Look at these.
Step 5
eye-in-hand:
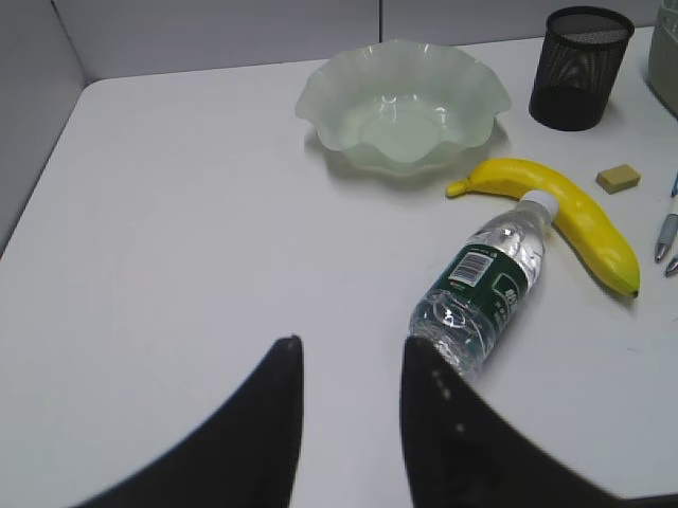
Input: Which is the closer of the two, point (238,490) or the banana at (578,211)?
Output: point (238,490)
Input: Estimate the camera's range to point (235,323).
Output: 0.416 meters
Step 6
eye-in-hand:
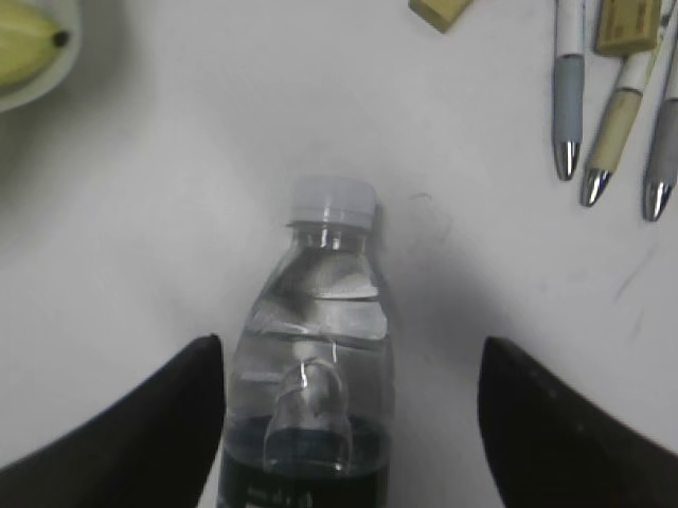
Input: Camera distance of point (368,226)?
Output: 0.208 meters
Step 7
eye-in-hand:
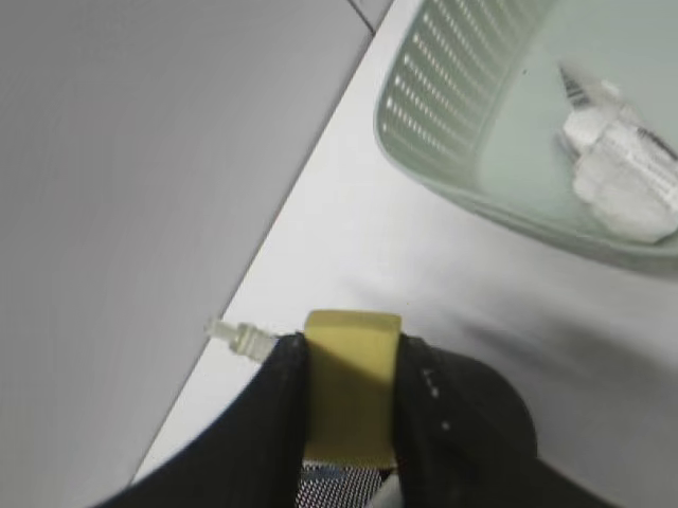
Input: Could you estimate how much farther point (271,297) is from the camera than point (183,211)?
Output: 0.048 meters
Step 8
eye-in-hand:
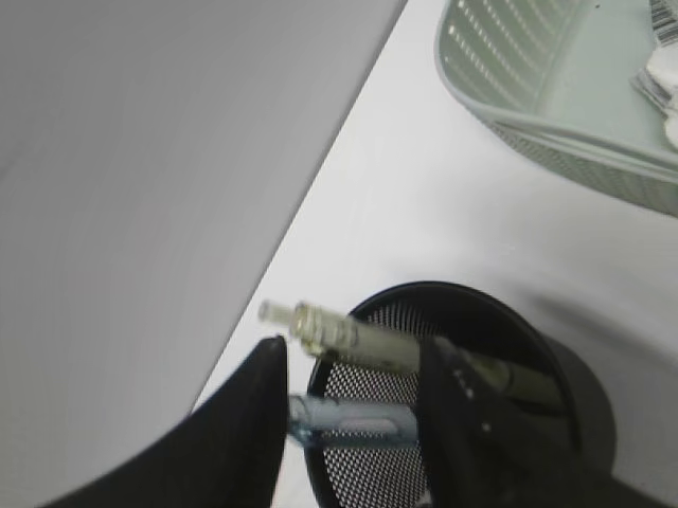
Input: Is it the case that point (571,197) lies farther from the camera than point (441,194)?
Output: no
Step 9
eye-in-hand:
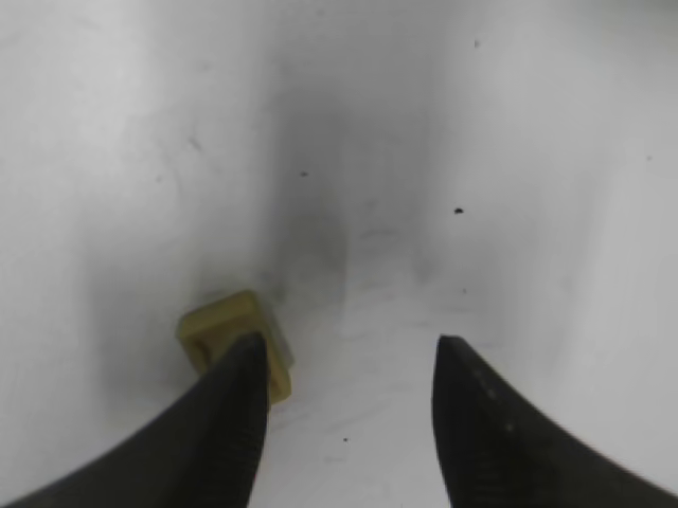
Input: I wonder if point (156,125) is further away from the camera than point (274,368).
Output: no
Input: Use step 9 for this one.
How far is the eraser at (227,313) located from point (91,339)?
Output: 0.040 meters
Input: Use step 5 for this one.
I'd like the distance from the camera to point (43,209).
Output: 0.524 meters
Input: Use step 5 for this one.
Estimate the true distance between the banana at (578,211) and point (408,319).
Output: 0.172 meters
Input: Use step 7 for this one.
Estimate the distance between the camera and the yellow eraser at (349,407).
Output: 0.106 meters
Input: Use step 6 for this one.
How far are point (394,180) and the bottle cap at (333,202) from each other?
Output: 0.032 meters
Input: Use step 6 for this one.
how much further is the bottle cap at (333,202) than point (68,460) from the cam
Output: 0.133 meters
